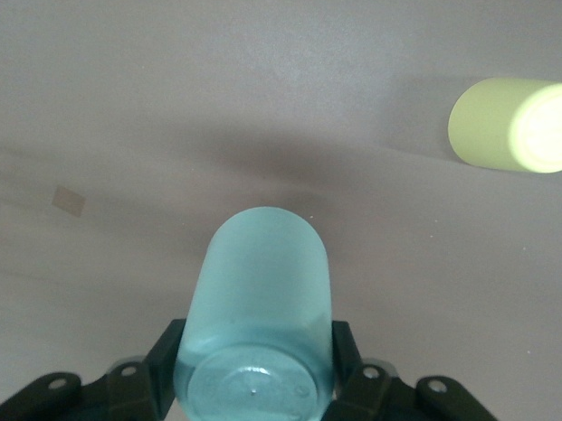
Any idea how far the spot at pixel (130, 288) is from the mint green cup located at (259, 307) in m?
About 0.287 m
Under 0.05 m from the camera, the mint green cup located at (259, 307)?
No
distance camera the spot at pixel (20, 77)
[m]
About 0.311 m
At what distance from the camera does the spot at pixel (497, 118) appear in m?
About 0.237 m
